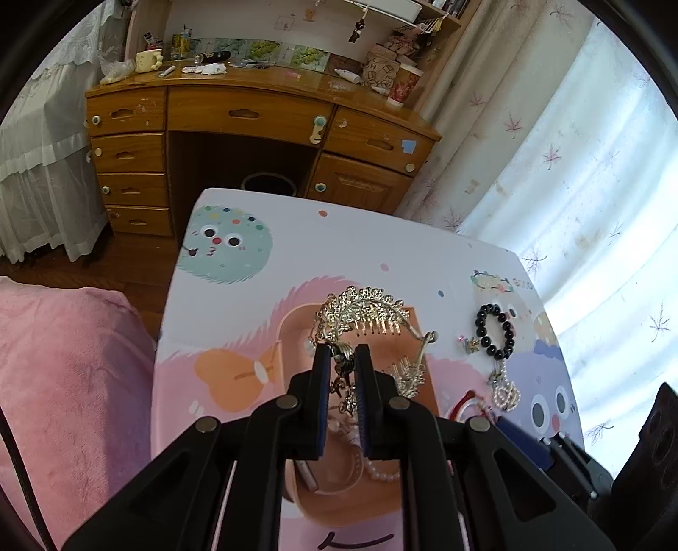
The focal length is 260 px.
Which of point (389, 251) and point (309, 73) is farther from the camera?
point (309, 73)

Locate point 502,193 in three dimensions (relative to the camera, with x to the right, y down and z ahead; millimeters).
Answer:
(381, -219, 489)

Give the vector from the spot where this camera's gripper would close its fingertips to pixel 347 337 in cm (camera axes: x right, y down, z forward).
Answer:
(0.5, -0.9, 0.0)

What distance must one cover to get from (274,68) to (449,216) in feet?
2.594

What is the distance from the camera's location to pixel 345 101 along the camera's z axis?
585 millimetres

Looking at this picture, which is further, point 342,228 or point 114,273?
point 114,273

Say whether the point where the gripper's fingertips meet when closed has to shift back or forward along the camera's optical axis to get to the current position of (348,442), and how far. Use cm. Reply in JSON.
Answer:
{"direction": "forward", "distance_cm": 6.1}

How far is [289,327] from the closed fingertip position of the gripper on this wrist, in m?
0.090

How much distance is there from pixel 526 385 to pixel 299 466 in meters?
0.350

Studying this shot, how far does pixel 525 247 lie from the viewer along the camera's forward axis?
509mm

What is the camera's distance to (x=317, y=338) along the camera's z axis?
12.9 centimetres

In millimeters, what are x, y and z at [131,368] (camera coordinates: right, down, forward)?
(-362, 142, 337)

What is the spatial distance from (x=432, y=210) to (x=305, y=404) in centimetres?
80.1

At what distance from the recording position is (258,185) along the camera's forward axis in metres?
1.025

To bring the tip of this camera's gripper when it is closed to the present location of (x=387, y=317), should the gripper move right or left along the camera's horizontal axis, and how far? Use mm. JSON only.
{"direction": "right", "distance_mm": 27}

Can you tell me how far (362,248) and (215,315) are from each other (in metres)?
0.204

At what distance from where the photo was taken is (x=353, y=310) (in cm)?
13.6

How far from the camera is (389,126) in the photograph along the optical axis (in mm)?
652

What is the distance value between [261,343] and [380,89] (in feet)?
3.514

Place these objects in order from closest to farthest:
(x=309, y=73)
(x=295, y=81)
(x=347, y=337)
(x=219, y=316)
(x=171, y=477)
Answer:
(x=171, y=477) < (x=347, y=337) < (x=219, y=316) < (x=295, y=81) < (x=309, y=73)

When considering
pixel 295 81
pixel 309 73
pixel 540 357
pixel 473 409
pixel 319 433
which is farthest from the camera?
pixel 309 73

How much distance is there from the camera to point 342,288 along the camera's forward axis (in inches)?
11.59

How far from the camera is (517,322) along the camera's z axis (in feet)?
1.238

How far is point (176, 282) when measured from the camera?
0.229m

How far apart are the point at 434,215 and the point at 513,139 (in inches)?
13.89

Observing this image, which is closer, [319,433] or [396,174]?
[319,433]

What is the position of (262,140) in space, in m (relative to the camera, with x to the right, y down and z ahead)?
(-0.220, -0.432, 0.656)
